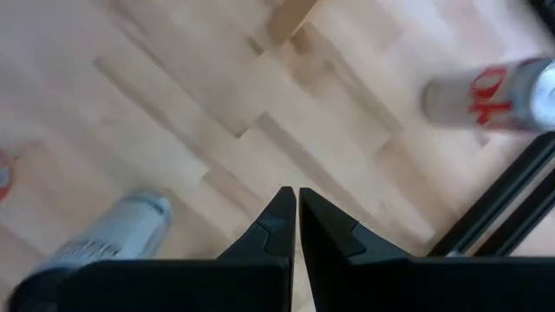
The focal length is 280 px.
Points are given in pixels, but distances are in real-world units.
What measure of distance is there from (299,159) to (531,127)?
0.679 ft

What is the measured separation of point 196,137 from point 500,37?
38.1cm

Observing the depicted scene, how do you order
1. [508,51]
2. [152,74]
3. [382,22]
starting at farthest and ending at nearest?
[508,51] > [382,22] > [152,74]

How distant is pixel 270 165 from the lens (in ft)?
1.034

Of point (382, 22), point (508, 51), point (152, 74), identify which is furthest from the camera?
point (508, 51)

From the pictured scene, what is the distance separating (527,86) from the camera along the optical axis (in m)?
0.224

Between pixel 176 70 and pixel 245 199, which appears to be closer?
pixel 176 70

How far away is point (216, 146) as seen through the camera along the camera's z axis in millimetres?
302

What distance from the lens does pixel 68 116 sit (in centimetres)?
27.4

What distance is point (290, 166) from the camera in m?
0.319

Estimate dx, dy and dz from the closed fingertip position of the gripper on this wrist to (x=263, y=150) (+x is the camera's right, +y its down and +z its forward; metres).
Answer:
(-0.024, -0.022, 0.202)

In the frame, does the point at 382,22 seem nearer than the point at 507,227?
Yes

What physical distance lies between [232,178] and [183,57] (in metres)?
0.135

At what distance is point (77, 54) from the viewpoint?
0.268 m

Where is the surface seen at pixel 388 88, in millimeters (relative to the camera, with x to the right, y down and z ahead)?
(130, -75, 325)

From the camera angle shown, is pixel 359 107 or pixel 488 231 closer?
pixel 359 107

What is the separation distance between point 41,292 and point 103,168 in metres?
0.161

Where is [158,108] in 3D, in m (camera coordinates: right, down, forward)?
(-0.120, -0.045, 0.287)

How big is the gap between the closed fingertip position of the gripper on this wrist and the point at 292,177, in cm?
21.2

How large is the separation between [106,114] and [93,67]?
47mm

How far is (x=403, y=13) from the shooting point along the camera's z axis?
0.316m

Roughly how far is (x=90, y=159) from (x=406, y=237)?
0.375m

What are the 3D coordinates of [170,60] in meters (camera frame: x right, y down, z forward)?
(-0.106, -0.094, 0.282)

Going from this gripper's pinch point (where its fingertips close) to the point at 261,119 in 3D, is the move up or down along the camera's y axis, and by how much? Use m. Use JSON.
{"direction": "up", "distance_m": 0.056}

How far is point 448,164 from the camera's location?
35.2cm

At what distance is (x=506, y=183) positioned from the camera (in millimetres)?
357

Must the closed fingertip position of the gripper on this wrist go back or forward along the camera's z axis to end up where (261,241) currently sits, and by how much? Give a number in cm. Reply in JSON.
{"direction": "back", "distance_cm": 4.4}
